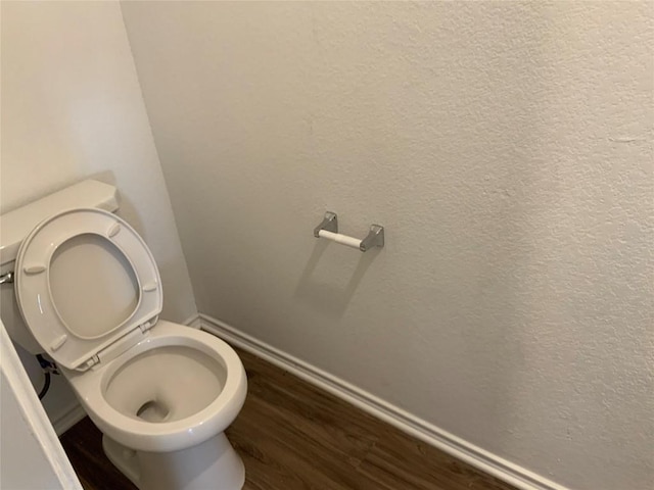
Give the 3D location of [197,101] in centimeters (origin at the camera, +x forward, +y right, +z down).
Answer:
(162, -37, -42)

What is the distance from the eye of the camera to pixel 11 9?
139 cm

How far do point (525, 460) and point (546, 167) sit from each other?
0.86 meters

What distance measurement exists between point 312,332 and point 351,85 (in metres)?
0.85

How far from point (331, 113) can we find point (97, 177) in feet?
2.65

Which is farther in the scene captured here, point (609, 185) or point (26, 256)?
point (26, 256)

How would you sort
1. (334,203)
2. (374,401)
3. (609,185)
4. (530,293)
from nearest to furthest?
(609,185)
(530,293)
(334,203)
(374,401)

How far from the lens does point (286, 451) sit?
1.71m

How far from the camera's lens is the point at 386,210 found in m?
1.38

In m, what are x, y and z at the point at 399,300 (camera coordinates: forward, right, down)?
(1.50, 0.19, 0.15)

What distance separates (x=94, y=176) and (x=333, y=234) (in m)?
0.79

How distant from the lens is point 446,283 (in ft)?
4.51

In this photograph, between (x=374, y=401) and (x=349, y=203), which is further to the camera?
(x=374, y=401)

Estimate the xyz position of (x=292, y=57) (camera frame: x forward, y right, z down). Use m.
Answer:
(1.34, -0.08, -0.45)

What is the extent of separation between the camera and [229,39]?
4.69 feet

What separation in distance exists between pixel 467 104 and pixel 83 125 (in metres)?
1.11

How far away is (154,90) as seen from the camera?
1.71 metres

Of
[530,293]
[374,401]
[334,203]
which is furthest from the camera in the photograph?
[374,401]

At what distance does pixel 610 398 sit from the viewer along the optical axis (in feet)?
4.12

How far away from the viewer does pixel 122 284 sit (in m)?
1.57

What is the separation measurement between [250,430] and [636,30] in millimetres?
1492

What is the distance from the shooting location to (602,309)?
3.83 ft

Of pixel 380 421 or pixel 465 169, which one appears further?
pixel 380 421
